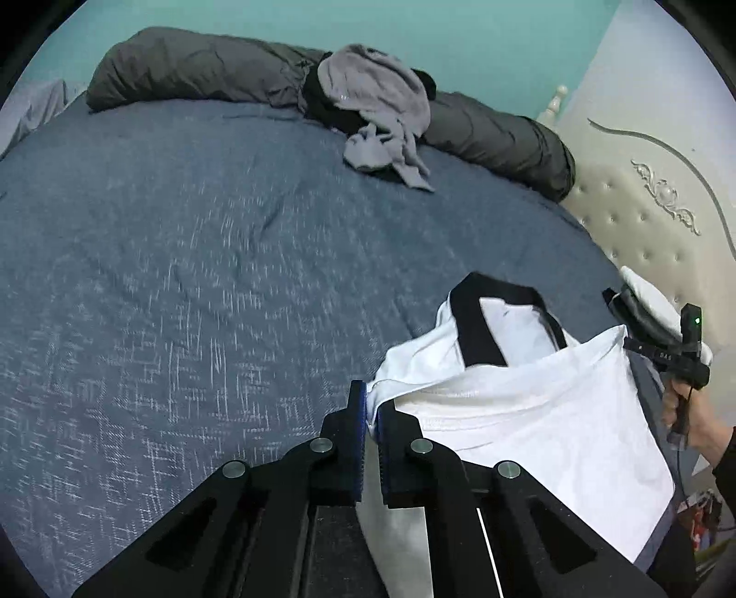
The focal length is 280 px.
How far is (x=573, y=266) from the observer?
0.590 meters

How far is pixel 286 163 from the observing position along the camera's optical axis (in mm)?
367

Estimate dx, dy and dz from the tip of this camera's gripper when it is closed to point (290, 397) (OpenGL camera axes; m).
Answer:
(-0.049, -0.019, -0.038)

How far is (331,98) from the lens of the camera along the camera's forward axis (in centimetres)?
53.7

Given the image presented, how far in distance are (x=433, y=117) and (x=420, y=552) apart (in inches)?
36.90

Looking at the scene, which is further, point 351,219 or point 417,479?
point 351,219

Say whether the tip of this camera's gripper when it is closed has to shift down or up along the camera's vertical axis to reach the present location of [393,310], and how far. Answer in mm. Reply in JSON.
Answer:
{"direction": "up", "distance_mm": 36}

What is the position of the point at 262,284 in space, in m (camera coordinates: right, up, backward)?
(-0.085, 0.022, -0.214)

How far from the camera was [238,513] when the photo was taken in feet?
0.162

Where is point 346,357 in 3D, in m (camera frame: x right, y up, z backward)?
(-0.016, -0.033, -0.203)

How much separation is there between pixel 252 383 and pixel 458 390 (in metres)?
0.128

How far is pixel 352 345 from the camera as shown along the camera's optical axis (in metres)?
0.212

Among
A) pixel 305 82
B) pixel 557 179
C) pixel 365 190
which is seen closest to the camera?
pixel 365 190

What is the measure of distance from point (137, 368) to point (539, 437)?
303 millimetres

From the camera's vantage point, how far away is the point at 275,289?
0.217m

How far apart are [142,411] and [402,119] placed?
0.767 metres

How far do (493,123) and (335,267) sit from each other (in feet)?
3.095

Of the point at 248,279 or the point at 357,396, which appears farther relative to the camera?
the point at 248,279

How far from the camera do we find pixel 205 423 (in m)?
0.136

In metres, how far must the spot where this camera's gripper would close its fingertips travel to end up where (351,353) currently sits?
0.077

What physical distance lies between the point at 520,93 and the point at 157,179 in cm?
139.3

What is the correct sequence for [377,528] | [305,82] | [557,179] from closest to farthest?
[377,528] → [305,82] → [557,179]

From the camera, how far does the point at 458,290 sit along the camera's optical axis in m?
0.282

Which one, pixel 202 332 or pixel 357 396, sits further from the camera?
pixel 202 332

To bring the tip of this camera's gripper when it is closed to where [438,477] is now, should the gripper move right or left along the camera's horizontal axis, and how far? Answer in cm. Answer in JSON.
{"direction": "right", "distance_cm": 1.8}

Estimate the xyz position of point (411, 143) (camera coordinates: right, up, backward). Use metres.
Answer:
(0.103, 0.410, -0.599)

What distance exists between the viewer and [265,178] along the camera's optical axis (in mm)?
319
